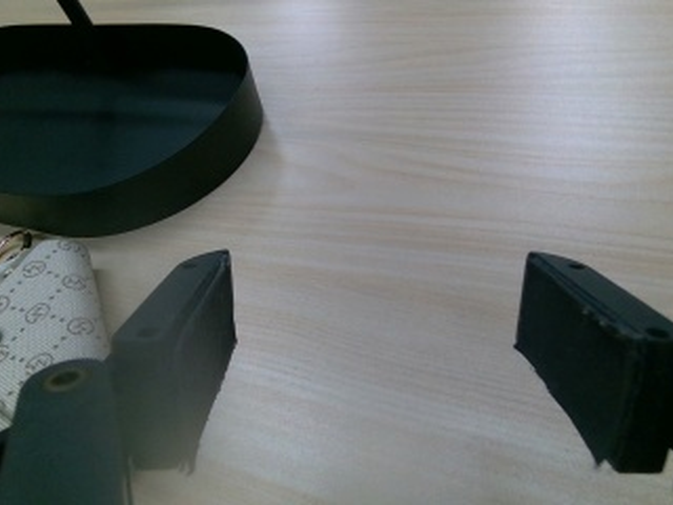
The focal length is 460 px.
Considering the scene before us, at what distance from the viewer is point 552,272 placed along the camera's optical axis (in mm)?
90

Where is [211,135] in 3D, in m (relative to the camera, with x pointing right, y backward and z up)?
(-0.060, -0.218, 0.056)

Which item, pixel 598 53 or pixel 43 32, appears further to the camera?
pixel 43 32

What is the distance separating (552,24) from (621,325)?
273 millimetres

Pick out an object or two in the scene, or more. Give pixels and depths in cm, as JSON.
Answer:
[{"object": "key pouch", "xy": [7, 337], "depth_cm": 15.9}, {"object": "tray", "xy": [154, 207], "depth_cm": 21.8}]

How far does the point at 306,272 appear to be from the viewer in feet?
0.627

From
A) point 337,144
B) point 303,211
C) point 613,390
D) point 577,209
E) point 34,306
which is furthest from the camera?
point 337,144

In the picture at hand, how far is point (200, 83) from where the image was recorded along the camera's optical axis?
29.5cm

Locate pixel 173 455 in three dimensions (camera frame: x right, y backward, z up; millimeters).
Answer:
(-26, -72, -32)

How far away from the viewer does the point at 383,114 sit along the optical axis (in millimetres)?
250

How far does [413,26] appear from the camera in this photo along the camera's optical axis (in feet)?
1.000

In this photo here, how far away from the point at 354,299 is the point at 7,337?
0.125 metres

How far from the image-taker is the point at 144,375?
6.7 cm

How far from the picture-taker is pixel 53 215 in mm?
215

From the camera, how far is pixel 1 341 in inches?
6.22

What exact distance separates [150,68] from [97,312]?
0.704 feet

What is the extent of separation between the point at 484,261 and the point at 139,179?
0.153 m

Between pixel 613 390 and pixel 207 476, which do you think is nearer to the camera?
pixel 613 390
